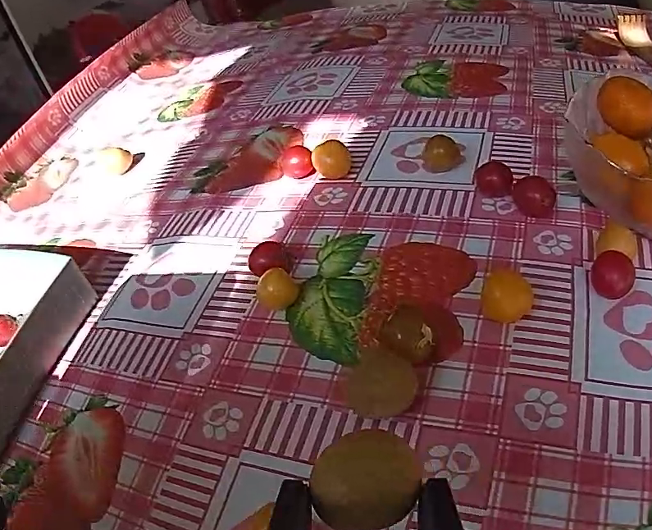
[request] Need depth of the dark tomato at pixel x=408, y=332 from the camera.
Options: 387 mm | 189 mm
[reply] 189 mm
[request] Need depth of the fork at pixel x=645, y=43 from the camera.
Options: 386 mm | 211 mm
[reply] 386 mm
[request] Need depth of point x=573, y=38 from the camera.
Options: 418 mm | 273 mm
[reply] 418 mm
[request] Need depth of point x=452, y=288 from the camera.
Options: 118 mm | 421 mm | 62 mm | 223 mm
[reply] 223 mm
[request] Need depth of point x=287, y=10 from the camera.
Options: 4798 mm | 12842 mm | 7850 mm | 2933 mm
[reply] 2933 mm
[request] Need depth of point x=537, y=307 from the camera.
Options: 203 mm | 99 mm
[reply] 203 mm
